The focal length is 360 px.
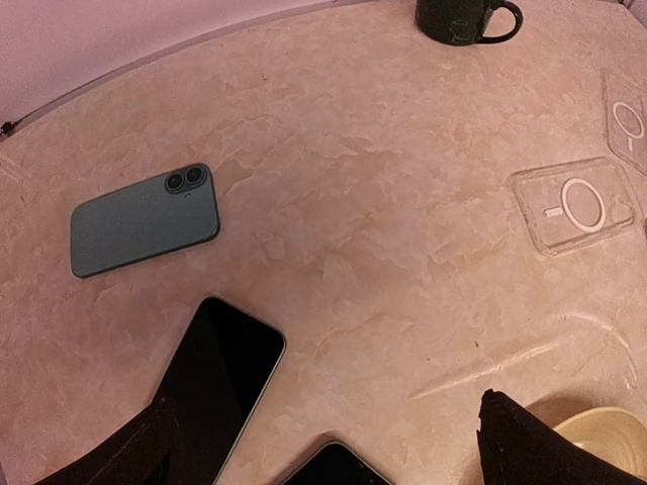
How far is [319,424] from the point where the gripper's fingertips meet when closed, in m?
0.16

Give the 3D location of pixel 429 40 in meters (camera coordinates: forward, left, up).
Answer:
(0.342, -0.116, 0.225)

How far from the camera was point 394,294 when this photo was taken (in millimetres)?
258

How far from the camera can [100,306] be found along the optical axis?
25.9 cm

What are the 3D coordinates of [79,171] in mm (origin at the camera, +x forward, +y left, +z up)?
(302, 251, 74)

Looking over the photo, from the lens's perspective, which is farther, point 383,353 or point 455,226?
point 455,226

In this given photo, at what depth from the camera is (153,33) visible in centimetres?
34.8

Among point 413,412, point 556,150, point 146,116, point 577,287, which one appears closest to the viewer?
point 413,412

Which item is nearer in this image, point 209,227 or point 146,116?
point 209,227

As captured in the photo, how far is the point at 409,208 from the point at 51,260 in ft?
1.09

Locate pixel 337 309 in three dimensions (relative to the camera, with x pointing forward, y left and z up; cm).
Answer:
(25.6, -0.9, -4.8)

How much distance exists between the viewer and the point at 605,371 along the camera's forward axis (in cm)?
22.9

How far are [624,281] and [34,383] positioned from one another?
558mm

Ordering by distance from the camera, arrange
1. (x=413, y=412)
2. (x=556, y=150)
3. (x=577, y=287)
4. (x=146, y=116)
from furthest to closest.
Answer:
1. (x=146, y=116)
2. (x=556, y=150)
3. (x=577, y=287)
4. (x=413, y=412)

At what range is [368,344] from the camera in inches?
9.73

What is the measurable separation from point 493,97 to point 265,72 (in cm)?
23.4

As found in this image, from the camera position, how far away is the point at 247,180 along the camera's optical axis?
29.0 centimetres

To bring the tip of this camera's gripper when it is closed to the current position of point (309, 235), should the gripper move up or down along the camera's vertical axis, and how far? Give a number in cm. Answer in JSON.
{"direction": "up", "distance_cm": 5.6}

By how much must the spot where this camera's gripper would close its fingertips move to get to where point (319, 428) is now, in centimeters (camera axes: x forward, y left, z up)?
(13.4, 0.4, -8.0)

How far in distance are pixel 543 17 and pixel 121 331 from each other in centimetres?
62.7

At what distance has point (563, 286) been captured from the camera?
10.02 inches

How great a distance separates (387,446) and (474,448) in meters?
0.07

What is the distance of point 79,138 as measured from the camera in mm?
315

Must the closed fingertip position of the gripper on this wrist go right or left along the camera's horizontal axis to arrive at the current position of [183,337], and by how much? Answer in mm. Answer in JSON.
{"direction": "left", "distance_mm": 105}

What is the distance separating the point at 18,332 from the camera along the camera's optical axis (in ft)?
0.82

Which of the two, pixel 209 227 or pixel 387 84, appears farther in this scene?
pixel 387 84

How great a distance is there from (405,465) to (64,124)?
0.48 metres
